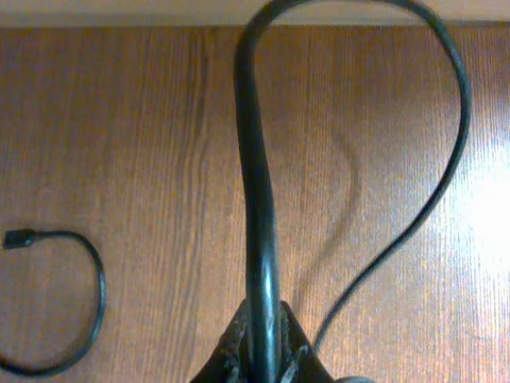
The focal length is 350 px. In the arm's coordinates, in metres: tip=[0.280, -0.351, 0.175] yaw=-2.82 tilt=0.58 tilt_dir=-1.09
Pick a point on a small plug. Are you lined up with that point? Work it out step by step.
Small plug: at (18, 239)
Going straight down, the gripper lands at: (293, 266)
Offset right in the image ≈ -0.242 m
Offset up in the image ≈ 0.020 m
Image right, in the arm's axes = (cos(yaw), sin(yaw)) = (cos(-2.82), sin(-2.82)) = (-0.949, -0.316)
Image up, in the arm's axes = (-sin(yaw), cos(yaw)) = (0.316, -0.949)
Move = offset right × image right + offset up × image up = -0.242 × (-0.949, -0.316) + 0.020 × (0.316, -0.949) = (0.236, 0.057) m
Target = tip + move = (0.280, -0.351) + (0.236, 0.057) = (0.516, -0.294) m
Distance to move = √(0.236² + 0.057²) = 0.243 m
Lined up (within 0.02 m)? 0.243 ≥ 0.02, so no
